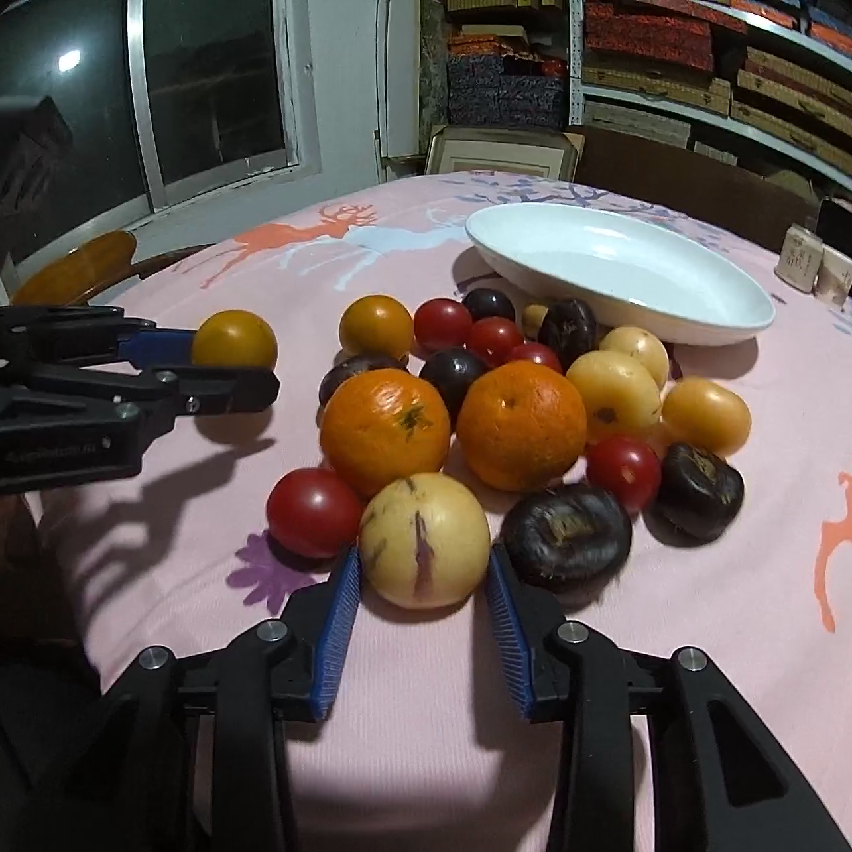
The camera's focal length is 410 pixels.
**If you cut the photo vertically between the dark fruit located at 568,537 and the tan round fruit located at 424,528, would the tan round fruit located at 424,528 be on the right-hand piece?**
no

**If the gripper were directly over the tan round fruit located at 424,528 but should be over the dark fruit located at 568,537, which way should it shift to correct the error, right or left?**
right

